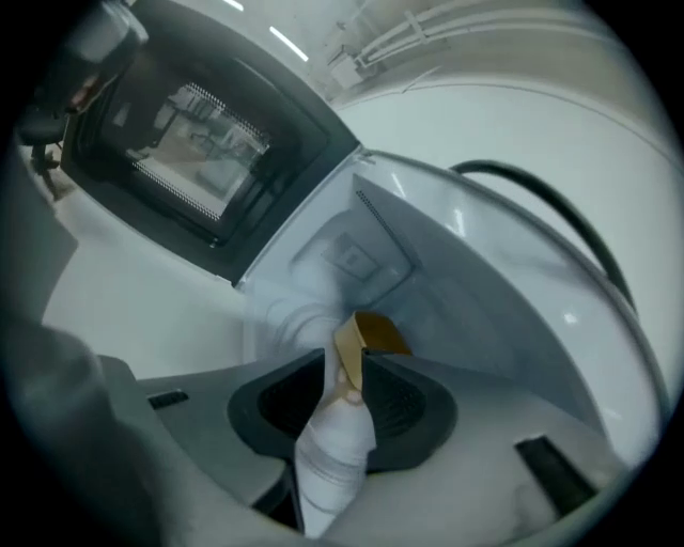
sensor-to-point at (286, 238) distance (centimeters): 20.4
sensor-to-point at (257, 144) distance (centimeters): 13.8
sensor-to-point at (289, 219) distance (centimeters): 19.1
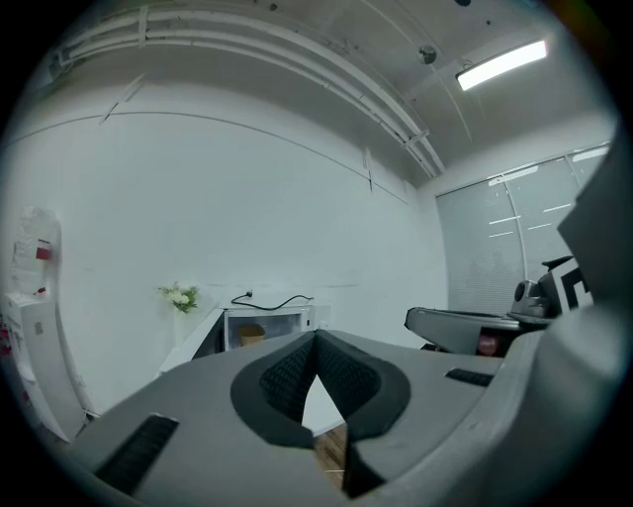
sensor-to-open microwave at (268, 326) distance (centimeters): 78.0
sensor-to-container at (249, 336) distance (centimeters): 61.8
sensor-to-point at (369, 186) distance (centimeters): 152.7
